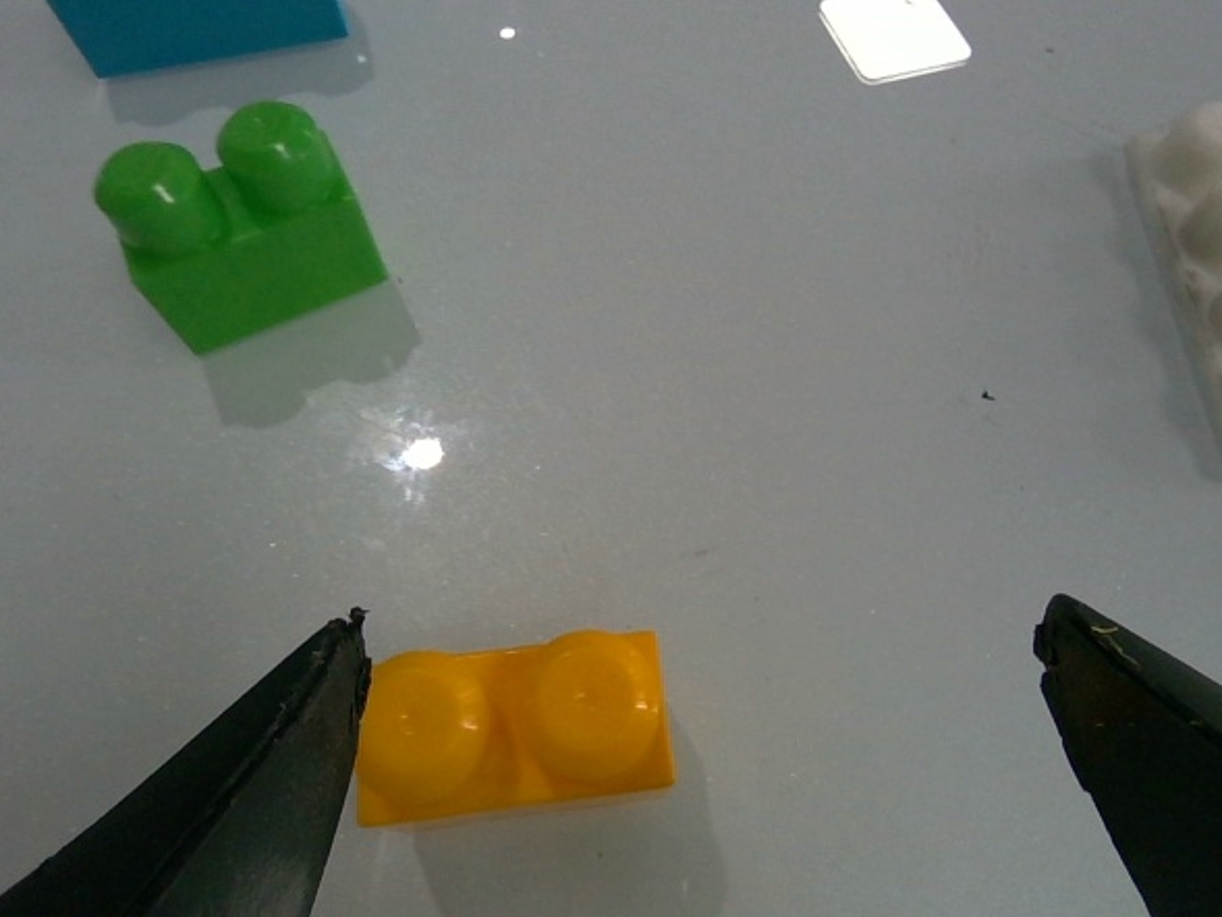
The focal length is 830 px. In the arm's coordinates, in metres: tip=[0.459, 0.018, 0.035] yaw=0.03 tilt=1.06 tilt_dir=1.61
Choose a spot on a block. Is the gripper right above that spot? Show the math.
Block: at (544, 725)
Going straight down, the gripper lands at: (650, 710)
Gap right in the image: about -0.019 m
Gap up in the image: about -0.002 m
Image right, in the arm's axes = (cos(yaw), sin(yaw)) = (cos(0.03), sin(0.03)) = (1.000, 0.030)
Image up, in the arm's axes = (-sin(yaw), cos(yaw)) = (-0.030, 1.000)
Move = gap right * image right + gap up * image up = -0.019 * (1.000, 0.030) + (-0.002) * (-0.030, 1.000) = (-0.019, -0.003) m
Goal = tip + move = (0.459, 0.018) + (-0.019, -0.003) = (0.440, 0.015) m
Length of the move = sqrt((-0.019)^2 + (-0.003)^2) = 0.019 m
Lined up (within 0.02 m)? 0.019 < 0.02, so yes
